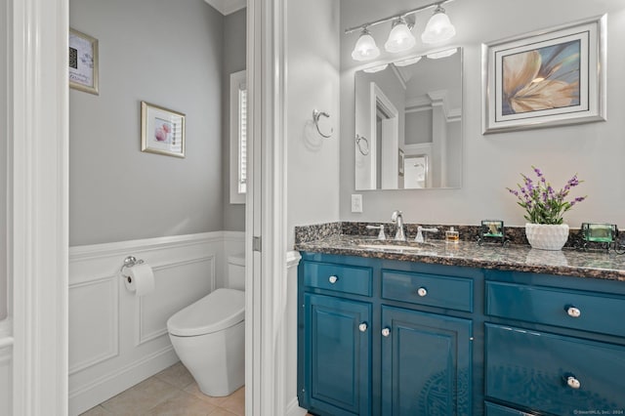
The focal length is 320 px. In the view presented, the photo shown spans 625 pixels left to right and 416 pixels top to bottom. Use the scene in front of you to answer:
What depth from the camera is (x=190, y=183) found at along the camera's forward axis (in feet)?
7.93

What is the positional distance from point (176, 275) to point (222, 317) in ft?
2.14

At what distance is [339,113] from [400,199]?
0.72 meters

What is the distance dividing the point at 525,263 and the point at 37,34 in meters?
1.55

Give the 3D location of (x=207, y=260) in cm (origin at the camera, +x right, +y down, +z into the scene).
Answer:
(-84, 42, 253)

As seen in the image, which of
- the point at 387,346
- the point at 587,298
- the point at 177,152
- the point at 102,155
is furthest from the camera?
the point at 177,152

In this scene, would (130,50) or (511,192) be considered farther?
(130,50)

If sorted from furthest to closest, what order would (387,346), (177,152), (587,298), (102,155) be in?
(177,152), (102,155), (387,346), (587,298)

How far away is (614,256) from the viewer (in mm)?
1294

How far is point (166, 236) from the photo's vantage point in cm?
222

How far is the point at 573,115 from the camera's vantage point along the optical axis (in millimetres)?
1514

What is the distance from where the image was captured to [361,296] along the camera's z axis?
1467mm

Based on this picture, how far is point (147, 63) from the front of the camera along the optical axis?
208cm

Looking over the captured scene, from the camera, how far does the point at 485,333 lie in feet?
3.97

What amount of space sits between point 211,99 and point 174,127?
466 millimetres

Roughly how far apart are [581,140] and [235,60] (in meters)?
2.41

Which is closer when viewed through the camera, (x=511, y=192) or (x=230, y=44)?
(x=511, y=192)

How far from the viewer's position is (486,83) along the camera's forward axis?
1722 millimetres

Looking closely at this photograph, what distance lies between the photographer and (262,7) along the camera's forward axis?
1446 millimetres

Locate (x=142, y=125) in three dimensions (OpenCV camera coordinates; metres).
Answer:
(-1.11, -0.54, 2.05)

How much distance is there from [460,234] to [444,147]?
0.51 meters

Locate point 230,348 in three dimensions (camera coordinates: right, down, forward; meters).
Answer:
(-0.47, 0.81, 1.83)
